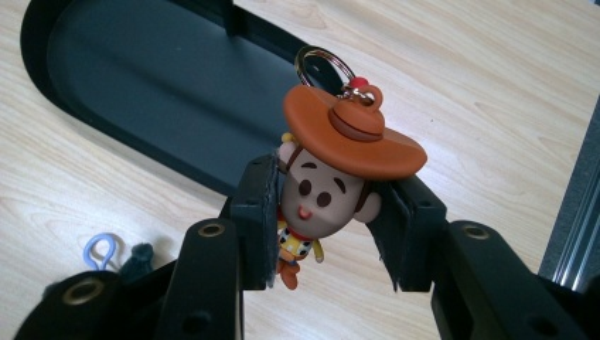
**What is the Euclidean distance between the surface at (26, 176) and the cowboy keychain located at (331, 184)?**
I get 31.2 cm.

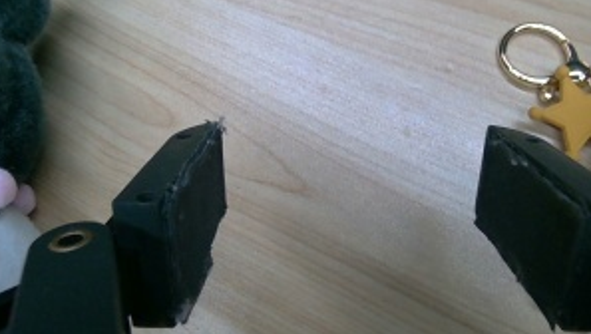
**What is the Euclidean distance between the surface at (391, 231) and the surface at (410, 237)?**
I get 0.6 cm.

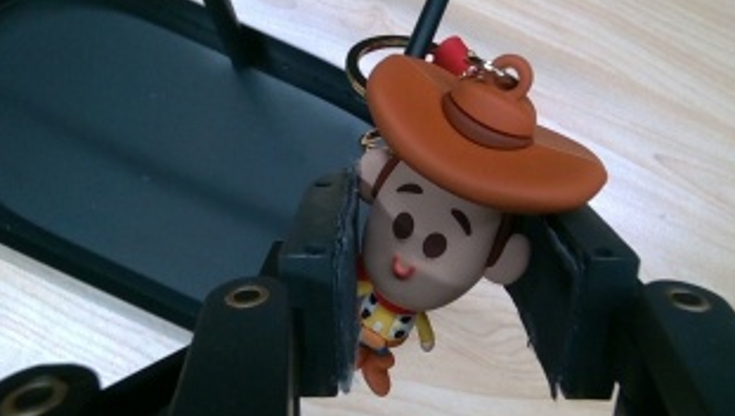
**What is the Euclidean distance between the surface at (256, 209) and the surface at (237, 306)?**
I get 22.6 cm.

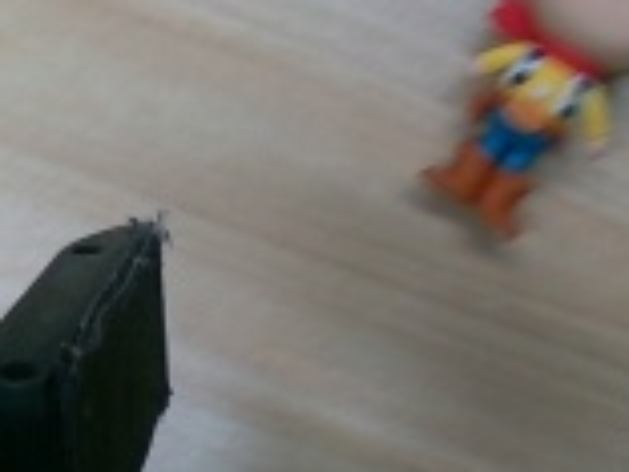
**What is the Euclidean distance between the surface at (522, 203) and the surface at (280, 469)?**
I get 5.5 cm.

